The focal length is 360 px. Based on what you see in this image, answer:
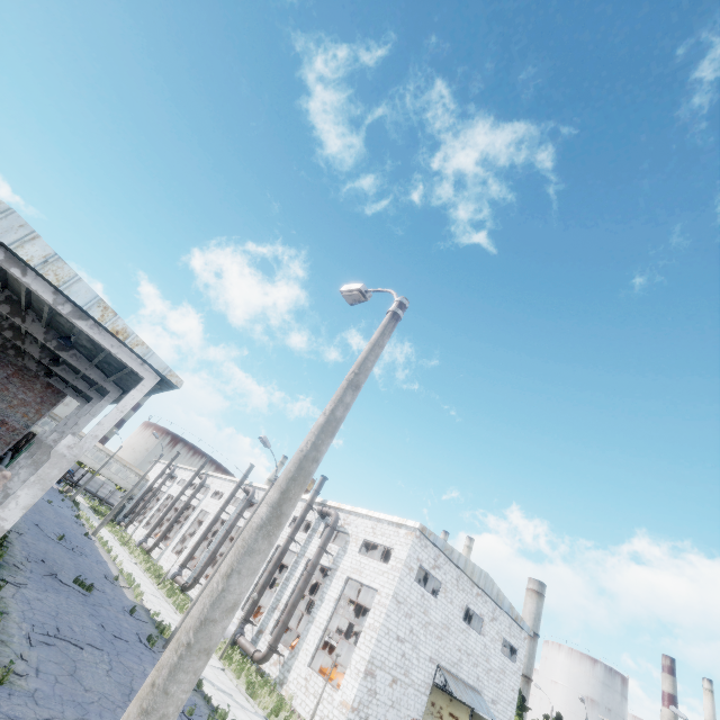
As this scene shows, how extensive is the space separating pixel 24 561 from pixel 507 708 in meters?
33.9

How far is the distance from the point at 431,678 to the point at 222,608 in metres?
26.4

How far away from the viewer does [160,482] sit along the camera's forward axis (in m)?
59.1

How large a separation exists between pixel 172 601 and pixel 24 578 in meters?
15.9

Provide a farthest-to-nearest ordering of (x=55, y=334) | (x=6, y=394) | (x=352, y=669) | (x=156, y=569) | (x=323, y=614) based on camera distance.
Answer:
(x=156, y=569)
(x=6, y=394)
(x=323, y=614)
(x=352, y=669)
(x=55, y=334)

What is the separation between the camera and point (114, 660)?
12555 millimetres

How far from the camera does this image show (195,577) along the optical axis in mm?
32094

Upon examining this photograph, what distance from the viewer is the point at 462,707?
73.6 ft

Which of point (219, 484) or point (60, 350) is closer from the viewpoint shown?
point (60, 350)

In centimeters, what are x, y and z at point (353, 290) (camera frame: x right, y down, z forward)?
(-14, -158, 822)

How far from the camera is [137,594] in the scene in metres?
21.9

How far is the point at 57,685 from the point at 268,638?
716 inches

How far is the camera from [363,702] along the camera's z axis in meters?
18.9

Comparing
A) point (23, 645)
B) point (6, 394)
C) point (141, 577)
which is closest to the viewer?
point (23, 645)

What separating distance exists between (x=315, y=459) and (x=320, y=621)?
23.9m

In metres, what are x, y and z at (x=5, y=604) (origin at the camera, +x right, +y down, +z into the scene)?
(-11.47, 7.91, 11.63)

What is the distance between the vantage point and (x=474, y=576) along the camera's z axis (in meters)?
26.5

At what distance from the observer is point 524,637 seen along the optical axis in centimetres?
3080

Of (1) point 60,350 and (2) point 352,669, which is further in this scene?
(2) point 352,669

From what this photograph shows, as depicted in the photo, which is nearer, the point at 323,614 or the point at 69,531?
the point at 323,614

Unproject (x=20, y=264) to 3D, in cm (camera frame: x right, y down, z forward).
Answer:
(-1054, -295, 1119)

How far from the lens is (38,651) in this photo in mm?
10328

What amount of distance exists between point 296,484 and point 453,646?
27.8m
